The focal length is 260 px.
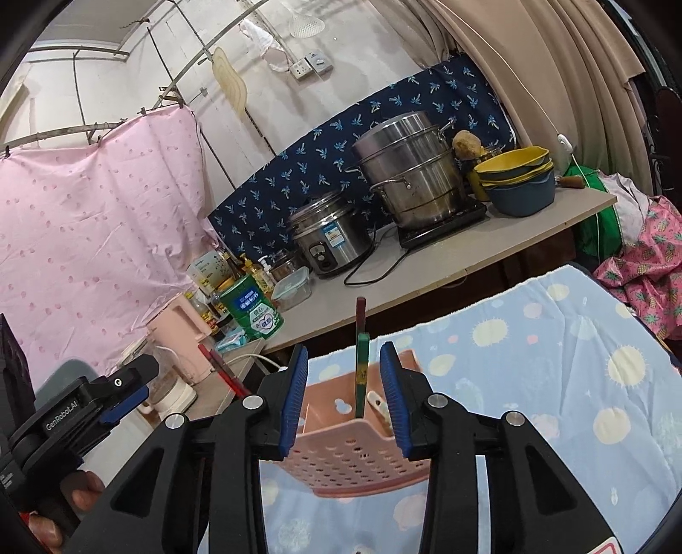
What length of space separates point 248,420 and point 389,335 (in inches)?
18.04

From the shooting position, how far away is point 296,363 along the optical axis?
0.10 meters

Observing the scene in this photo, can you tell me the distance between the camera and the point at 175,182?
99.3cm

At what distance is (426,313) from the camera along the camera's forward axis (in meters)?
0.63

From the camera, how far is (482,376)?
1.008 ft

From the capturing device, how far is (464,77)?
70.5 cm

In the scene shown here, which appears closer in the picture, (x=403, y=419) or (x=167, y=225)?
(x=403, y=419)

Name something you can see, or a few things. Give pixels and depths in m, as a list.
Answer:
- green chopstick (362, 375): 0.166 m
- basket (354, 460): 0.209 m

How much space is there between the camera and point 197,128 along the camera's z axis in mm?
1074

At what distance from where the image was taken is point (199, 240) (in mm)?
1135

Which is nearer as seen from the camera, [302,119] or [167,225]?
[167,225]

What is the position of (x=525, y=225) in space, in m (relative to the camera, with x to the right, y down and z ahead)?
(0.447, -0.150, 0.522)

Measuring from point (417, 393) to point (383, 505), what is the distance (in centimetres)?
24.7

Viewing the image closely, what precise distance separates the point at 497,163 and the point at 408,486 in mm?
812

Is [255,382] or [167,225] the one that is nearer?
[255,382]

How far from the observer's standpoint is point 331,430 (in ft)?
0.62

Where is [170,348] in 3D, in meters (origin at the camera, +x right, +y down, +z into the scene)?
(-0.488, 0.177, 0.619)

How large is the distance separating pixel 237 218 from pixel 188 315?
687 mm
